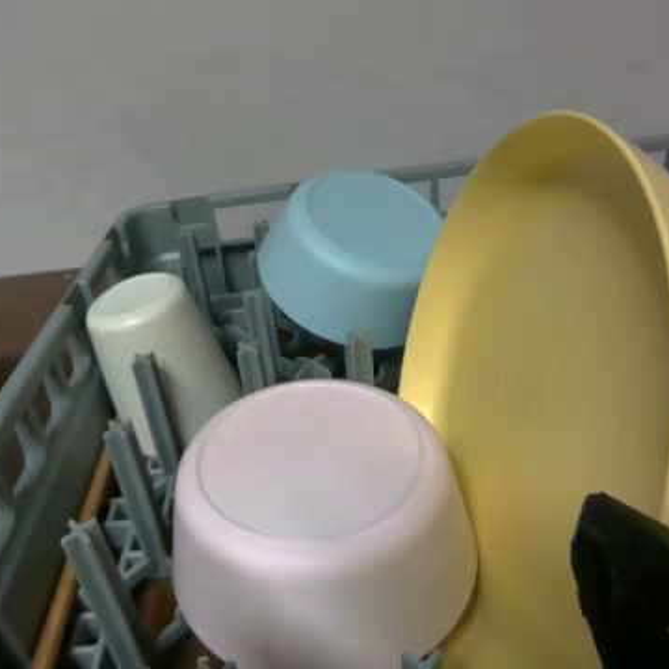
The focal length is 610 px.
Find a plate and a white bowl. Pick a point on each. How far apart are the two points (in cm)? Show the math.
Plate: pixel (588, 354), depth ≈ 18.5 cm
White bowl: pixel (314, 521), depth ≈ 19.1 cm
Offset in the image plane ≈ 9.9 cm
Depth offset = 19.1 - 18.5 = 0.6 cm
Total distance = √(offset in the image plane² + depth offset²) = √(9.9² + 0.6²) = 9.9 cm
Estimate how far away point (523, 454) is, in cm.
21.6
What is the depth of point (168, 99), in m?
0.556
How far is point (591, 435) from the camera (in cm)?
17.8
